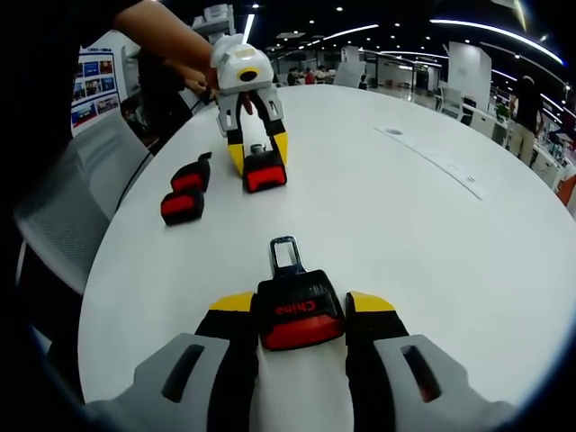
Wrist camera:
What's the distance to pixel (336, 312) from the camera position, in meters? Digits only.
0.092
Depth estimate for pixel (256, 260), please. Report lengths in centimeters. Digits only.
15.8
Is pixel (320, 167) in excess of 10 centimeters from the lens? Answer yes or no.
yes
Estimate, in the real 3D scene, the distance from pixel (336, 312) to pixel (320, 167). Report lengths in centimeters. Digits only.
21.4
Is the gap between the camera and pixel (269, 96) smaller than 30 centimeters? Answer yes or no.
yes
